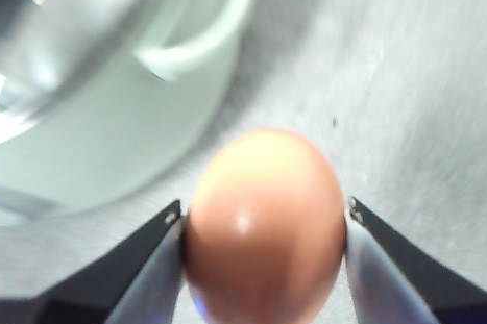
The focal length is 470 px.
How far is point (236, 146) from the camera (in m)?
0.125
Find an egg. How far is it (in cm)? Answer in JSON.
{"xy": [264, 227], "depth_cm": 10.6}
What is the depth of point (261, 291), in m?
0.105
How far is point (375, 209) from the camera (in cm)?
28.9
